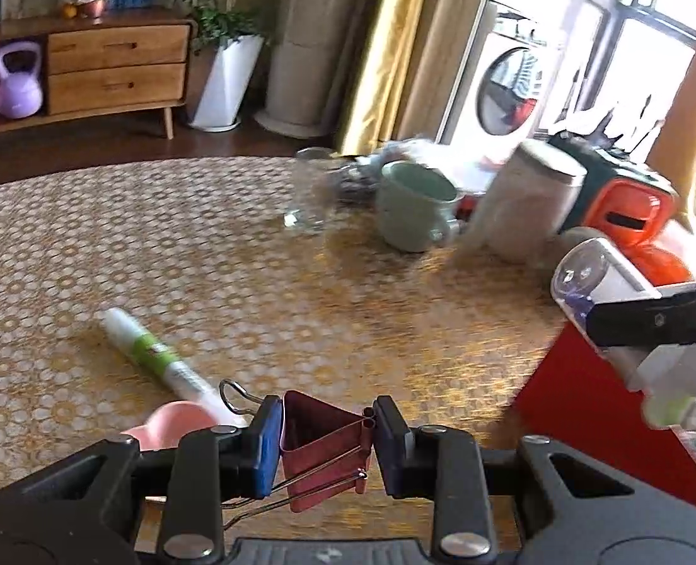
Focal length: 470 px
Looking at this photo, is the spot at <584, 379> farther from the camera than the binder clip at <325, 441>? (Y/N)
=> Y.
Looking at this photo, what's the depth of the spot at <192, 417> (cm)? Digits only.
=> 27.8
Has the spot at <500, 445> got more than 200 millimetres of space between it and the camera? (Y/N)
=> Y.
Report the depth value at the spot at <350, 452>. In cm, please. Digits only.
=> 13.5
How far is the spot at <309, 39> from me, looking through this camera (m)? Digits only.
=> 1.638
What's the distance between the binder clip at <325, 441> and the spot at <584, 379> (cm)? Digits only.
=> 24.9
